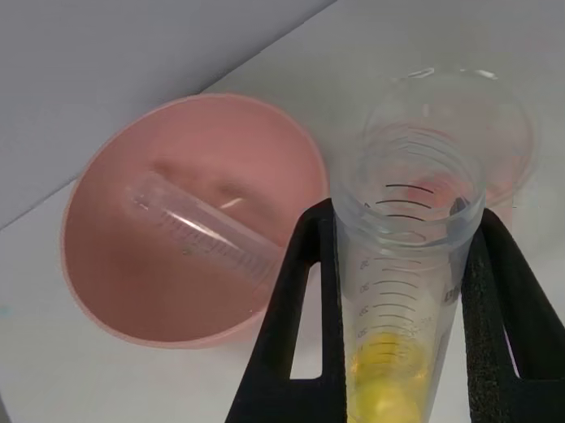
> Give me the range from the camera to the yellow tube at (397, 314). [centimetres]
Approx. 11.6 cm.
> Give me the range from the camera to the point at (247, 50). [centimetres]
Approx. 42.5 cm.
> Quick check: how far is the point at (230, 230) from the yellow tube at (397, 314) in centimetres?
Approx. 24.6 cm.
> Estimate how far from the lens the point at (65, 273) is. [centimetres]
Approx. 29.1 cm.
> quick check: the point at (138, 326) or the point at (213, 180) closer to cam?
The point at (138, 326).
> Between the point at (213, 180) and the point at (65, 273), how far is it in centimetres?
Approx. 10.9 cm.
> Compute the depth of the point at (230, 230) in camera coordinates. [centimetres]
Approx. 35.5 cm.
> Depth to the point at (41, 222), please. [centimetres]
Approx. 41.0 cm.
